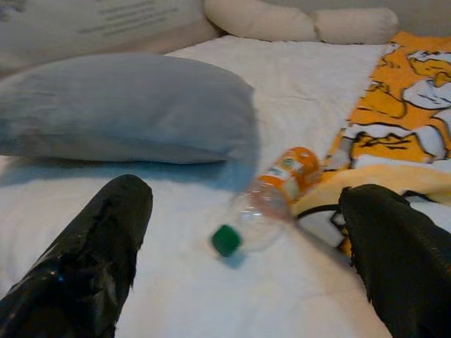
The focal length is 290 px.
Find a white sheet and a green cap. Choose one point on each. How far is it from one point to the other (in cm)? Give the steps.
White sheet: pixel (293, 289), depth ≈ 26.1 cm
Green cap: pixel (226, 239), depth ≈ 27.6 cm
Offset across the image ≈ 7.4 cm
Depth offset = 27.6 - 26.1 = 1.5 cm
Straight-line distance = √(offset across the image² + depth offset²) = √(7.4² + 1.5²) = 7.6 cm
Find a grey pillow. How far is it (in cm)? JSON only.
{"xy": [130, 105], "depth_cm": 35.6}
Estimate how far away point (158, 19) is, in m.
1.000
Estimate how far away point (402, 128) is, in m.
0.459
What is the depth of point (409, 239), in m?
0.067
